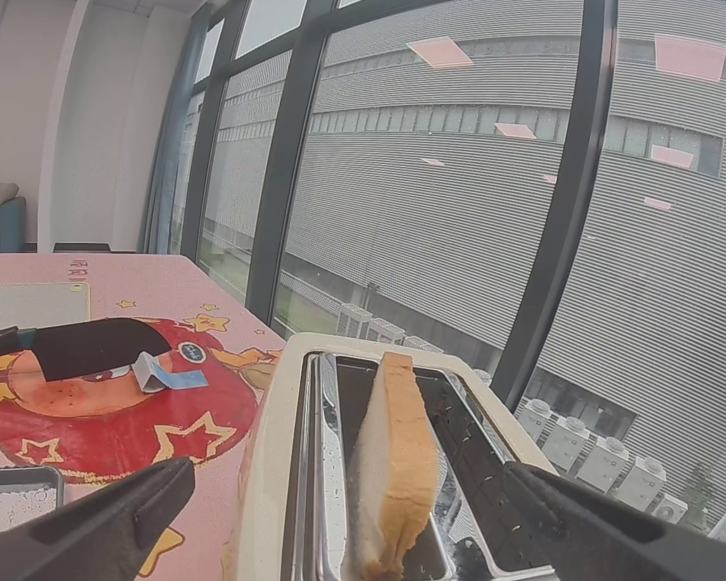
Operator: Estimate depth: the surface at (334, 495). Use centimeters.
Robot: I'd estimate 9.3cm.
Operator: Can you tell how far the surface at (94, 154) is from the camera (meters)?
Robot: That's 2.750m.
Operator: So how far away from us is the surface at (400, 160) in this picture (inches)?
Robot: The depth is 51.7in.
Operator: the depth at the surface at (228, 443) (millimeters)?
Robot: The camera is 294mm from the surface at (228, 443).
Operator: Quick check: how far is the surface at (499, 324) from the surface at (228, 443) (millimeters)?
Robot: About 937mm, straight-line.
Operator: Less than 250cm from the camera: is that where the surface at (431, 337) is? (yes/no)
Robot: yes
